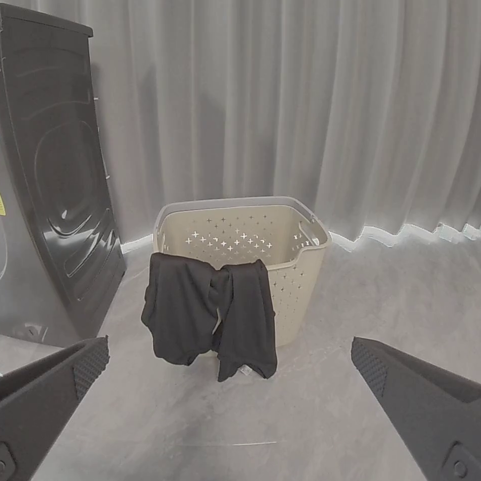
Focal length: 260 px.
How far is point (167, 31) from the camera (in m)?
0.739
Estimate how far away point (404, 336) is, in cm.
66.3
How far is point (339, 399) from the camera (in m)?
0.521
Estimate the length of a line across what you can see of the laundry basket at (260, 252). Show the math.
True span ≈ 37.6 cm
Edges: (195, 201), (312, 292)
Span in the image = √((312 − 195)² + (292 − 201)²) = 148 px
